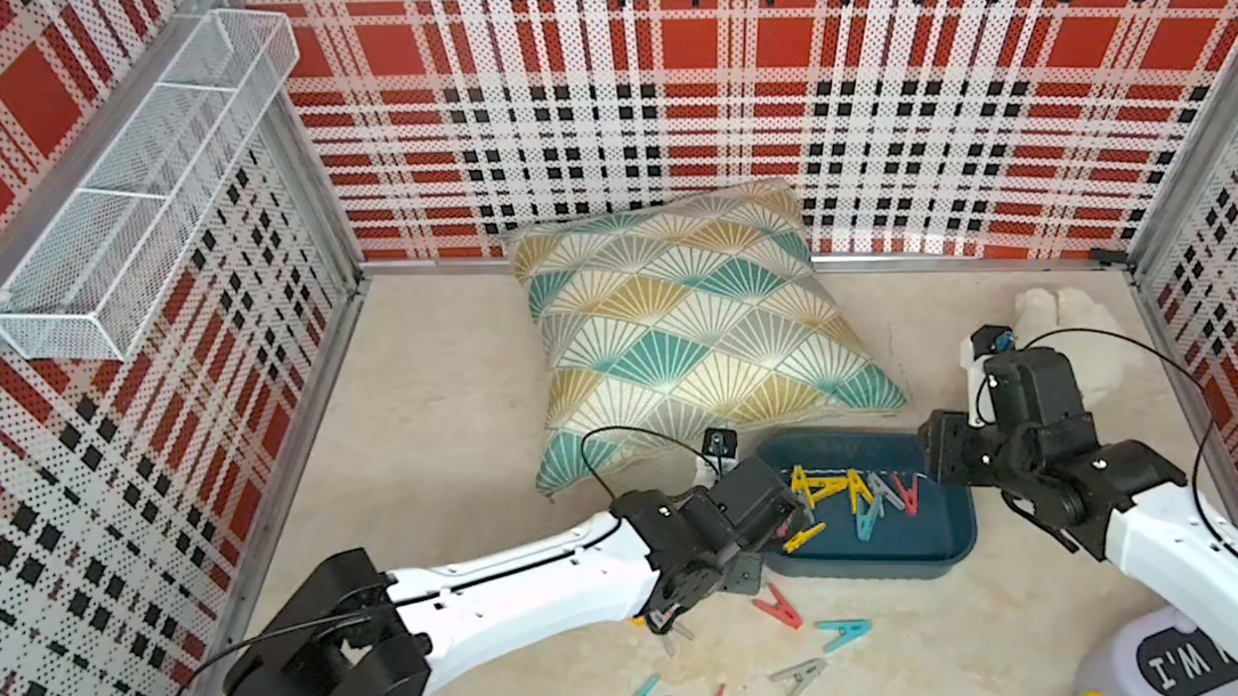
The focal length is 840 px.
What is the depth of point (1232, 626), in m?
0.50
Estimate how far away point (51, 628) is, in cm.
71.7
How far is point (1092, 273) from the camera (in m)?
1.25
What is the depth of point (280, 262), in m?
1.11
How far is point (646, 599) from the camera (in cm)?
58.0
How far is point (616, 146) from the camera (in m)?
1.15
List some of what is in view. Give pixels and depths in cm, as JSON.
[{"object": "white wire mesh shelf", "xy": [98, 276], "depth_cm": 70.6}]
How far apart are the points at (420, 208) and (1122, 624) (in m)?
1.03
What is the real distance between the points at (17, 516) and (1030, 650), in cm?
94.6
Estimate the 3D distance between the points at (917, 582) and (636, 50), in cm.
70.9
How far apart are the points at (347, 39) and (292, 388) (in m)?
0.47
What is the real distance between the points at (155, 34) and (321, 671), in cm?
72.3
